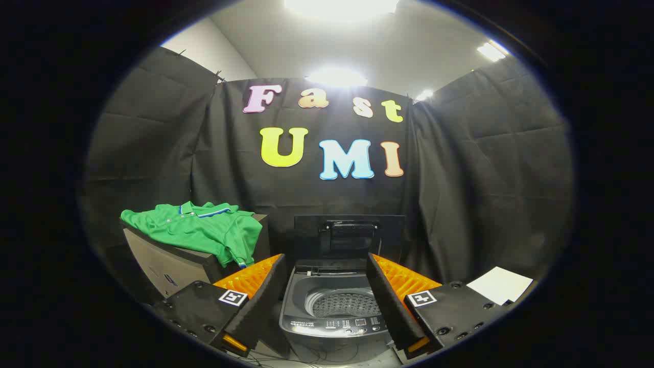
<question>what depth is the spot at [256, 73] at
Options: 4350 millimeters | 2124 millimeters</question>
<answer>2124 millimeters</answer>
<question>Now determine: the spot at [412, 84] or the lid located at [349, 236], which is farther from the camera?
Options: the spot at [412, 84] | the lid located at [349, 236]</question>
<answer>the spot at [412, 84]</answer>
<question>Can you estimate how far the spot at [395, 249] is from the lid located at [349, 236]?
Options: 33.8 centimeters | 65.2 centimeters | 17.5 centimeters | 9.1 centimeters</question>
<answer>17.5 centimeters</answer>
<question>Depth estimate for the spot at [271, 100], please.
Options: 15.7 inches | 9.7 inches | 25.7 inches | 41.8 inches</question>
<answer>41.8 inches</answer>
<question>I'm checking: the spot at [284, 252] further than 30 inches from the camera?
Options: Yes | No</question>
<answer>Yes</answer>
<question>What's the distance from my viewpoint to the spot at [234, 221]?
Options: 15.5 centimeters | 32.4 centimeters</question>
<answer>32.4 centimeters</answer>
